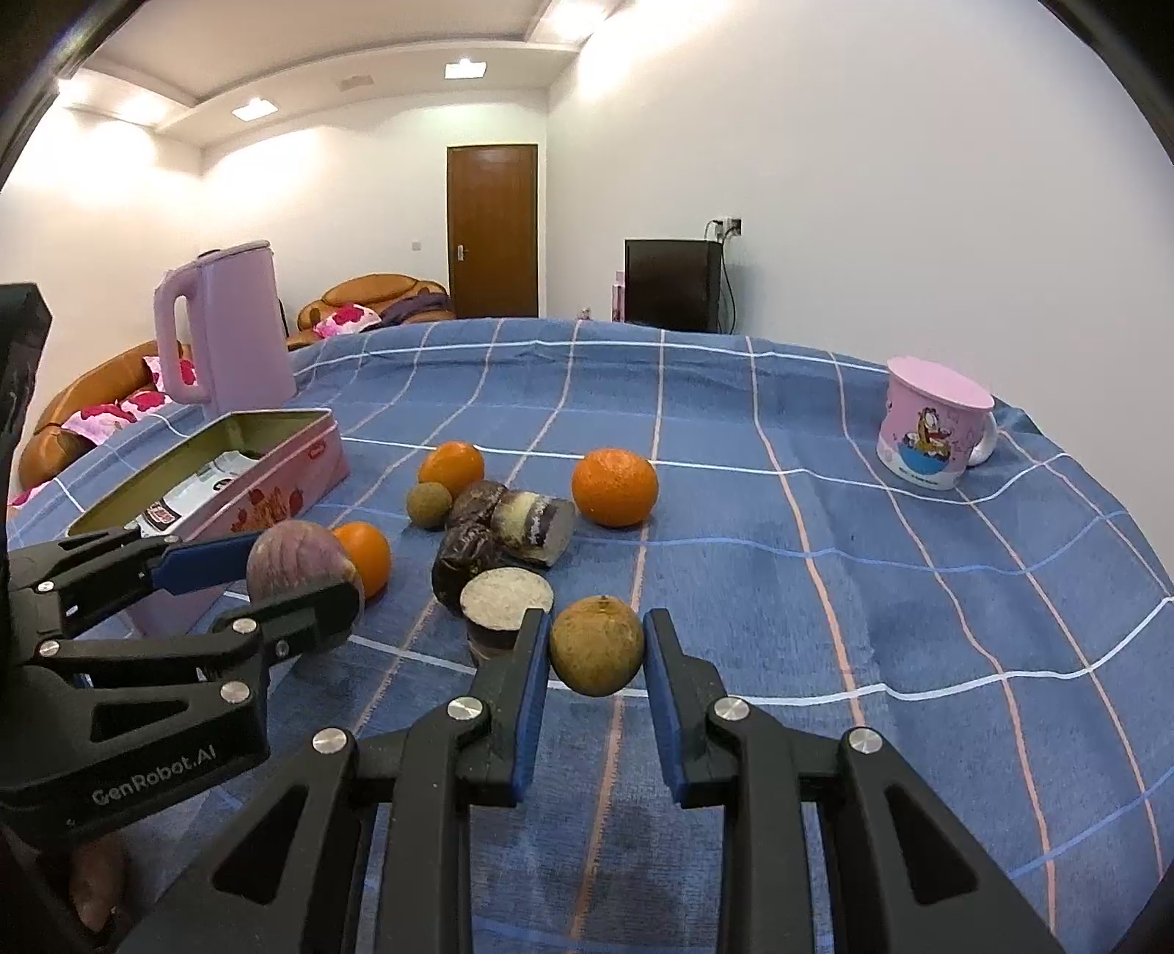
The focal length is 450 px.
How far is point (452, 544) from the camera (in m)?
0.176
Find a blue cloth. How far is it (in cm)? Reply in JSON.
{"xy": [772, 508], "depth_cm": 25.4}
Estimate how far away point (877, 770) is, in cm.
5.2
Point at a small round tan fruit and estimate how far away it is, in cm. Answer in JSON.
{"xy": [596, 637], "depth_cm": 10.5}
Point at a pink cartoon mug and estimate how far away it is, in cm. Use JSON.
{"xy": [939, 428], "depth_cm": 26.3}
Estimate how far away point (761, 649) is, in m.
0.166
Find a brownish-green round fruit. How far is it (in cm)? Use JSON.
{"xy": [430, 501], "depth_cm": 23.3}
